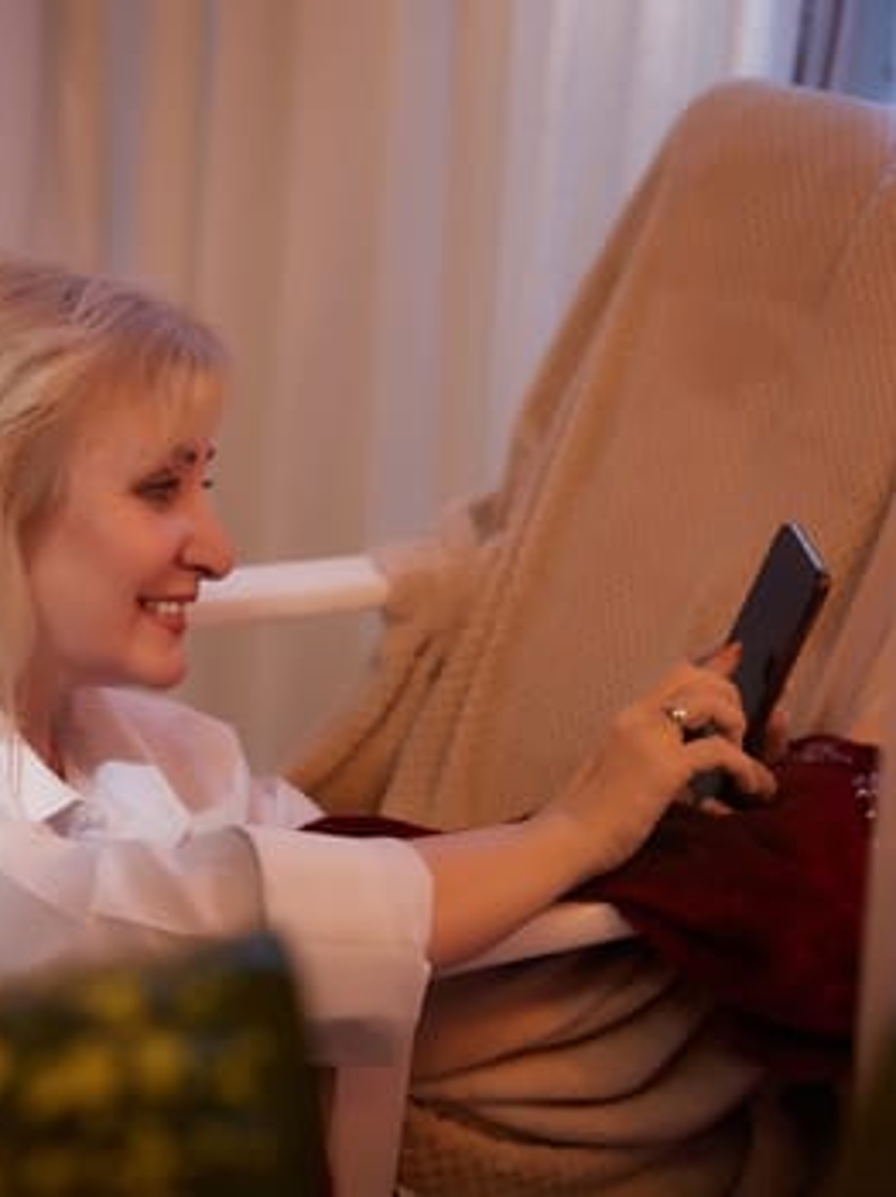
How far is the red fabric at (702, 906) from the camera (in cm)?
133.0
